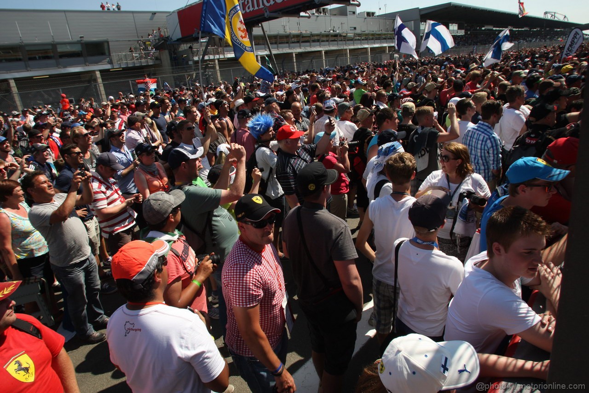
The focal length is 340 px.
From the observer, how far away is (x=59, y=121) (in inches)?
501

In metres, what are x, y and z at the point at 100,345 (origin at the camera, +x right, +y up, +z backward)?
(-2.09, -1.60, -3.66)

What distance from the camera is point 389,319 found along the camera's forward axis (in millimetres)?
2812

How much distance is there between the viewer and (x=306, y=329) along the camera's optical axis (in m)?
3.59

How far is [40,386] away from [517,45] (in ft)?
181

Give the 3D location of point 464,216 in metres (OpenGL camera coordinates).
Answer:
(1.51, -0.17, -3.02)

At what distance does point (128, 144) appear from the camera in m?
6.88

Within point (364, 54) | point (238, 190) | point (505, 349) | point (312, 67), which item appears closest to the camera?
point (505, 349)

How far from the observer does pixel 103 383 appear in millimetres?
3137

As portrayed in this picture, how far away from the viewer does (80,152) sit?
4613 millimetres

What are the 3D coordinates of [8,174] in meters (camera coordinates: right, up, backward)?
(-4.19, 0.32, -4.98)

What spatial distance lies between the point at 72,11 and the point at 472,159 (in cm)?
4601

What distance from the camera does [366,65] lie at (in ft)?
102

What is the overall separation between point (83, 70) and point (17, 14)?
8770mm

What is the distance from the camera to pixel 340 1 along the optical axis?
1909 cm

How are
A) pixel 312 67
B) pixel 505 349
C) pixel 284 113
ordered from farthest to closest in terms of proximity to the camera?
pixel 312 67
pixel 284 113
pixel 505 349

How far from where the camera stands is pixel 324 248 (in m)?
2.26

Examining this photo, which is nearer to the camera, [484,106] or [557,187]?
[557,187]

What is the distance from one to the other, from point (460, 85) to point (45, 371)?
8644 millimetres

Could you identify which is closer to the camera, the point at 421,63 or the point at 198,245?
the point at 198,245

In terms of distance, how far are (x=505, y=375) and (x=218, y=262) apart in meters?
1.91

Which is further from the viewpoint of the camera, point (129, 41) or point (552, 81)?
point (129, 41)

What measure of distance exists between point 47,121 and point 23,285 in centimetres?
728
